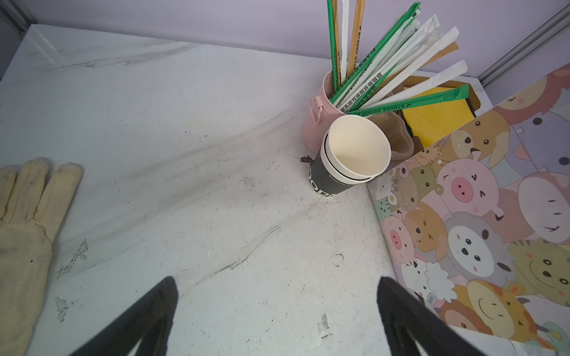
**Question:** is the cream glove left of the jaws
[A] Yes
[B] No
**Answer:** A

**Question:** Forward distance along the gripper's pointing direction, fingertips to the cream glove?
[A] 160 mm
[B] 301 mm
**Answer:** A

